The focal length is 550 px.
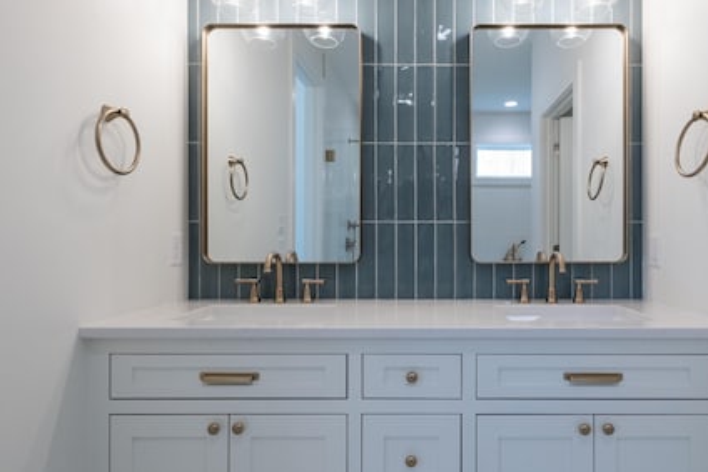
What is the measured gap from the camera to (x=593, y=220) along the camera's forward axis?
1.98 m

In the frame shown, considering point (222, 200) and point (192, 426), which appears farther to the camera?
point (222, 200)

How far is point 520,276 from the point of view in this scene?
204 centimetres

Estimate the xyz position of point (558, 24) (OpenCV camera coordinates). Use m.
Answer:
(0.76, -0.78, 1.98)

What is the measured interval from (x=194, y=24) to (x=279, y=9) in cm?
33

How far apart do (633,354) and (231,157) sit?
59.6 inches

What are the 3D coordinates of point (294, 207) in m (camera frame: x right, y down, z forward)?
(-0.21, -0.11, 2.07)

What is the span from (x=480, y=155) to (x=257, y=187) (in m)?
0.84

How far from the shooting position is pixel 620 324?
1.53m

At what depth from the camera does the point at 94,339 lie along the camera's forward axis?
1521 millimetres

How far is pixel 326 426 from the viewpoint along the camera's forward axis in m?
1.46

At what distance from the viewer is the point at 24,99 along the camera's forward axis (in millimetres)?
1309

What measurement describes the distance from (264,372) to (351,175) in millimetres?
850

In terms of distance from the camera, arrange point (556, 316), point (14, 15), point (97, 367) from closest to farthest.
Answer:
point (14, 15)
point (97, 367)
point (556, 316)

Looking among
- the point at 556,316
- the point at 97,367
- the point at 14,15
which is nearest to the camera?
the point at 14,15

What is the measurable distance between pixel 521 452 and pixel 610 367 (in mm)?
322

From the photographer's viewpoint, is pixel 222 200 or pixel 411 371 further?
pixel 222 200

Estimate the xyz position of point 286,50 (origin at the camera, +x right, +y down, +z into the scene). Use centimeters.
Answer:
(-25, -69, 209)

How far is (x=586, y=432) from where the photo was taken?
139 centimetres

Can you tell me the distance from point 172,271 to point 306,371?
0.81 m

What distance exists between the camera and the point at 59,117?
143 centimetres

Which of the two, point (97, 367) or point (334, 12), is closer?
point (97, 367)

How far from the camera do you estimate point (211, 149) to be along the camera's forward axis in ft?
6.95
